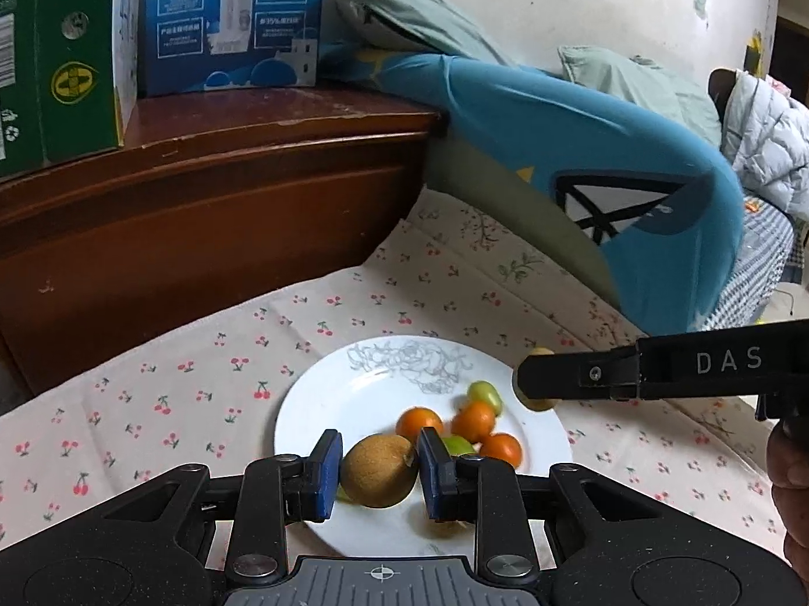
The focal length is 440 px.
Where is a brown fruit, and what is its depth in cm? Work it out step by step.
Position in the image: (380, 466)
Edge pixels: (378, 435), (378, 508)
Size in the image = 508 - 435 = 73 px
Real size ~ 2.4 cm
Depth = focal length * real size / size in the image = 440 * 2.4 / 73 = 14.5 cm
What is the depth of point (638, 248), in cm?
27.9
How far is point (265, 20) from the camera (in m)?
0.421
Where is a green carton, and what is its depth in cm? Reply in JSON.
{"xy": [60, 91], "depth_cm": 19.9}
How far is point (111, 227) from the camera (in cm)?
29.1
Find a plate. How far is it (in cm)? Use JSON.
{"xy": [358, 390], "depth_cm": 32.1}
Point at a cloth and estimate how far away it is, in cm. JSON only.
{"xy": [199, 393], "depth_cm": 30.3}
